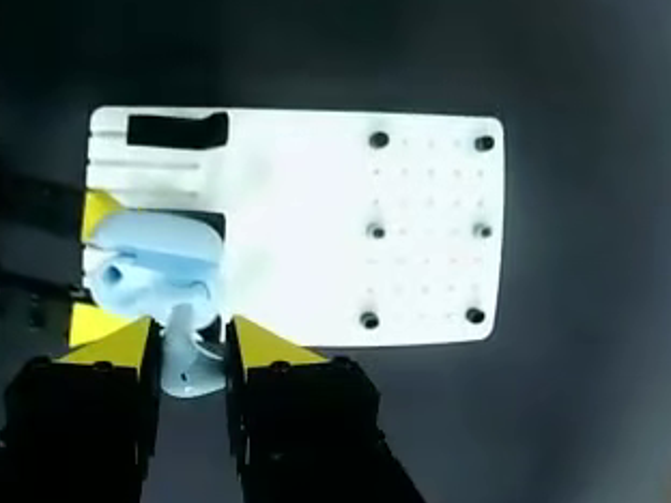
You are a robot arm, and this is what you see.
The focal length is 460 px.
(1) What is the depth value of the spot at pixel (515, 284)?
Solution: 13.0 in
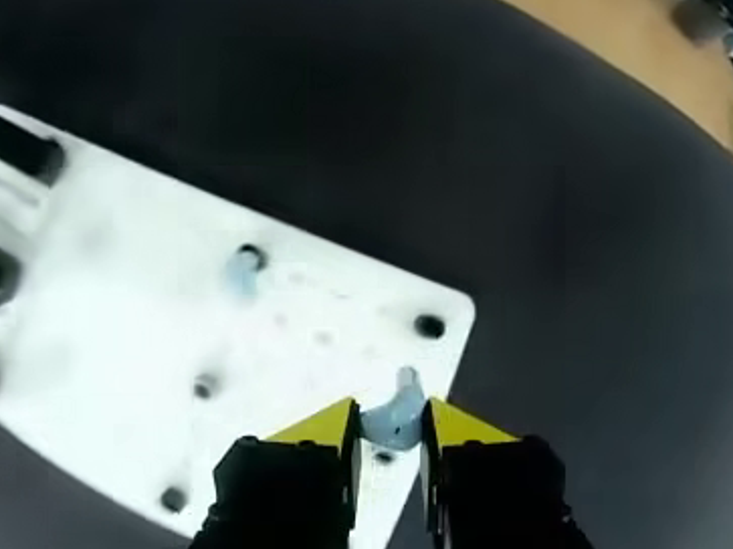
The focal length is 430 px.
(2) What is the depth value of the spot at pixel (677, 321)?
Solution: 8.2 in
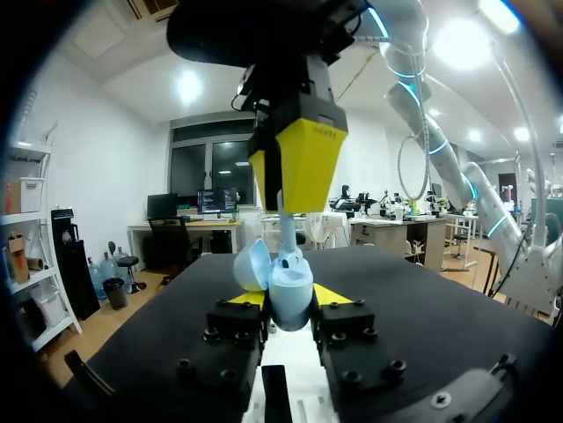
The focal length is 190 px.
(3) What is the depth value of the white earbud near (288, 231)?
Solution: 3.6 in
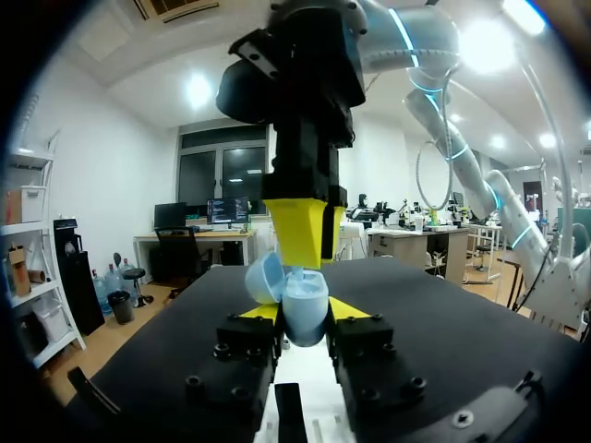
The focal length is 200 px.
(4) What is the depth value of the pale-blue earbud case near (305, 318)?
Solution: 3.7 in
